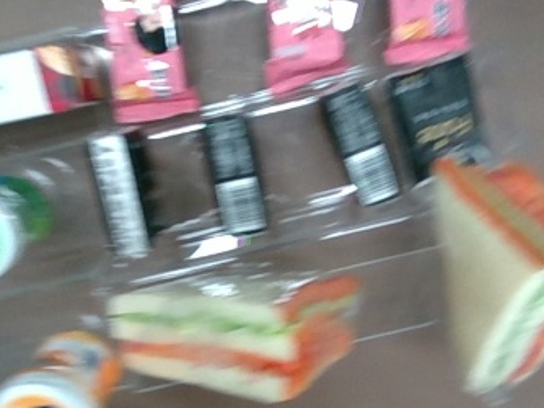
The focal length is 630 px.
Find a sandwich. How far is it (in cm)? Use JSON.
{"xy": [256, 337], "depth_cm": 29.6}
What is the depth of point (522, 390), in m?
0.574
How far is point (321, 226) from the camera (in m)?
0.521
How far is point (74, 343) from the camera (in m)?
0.379
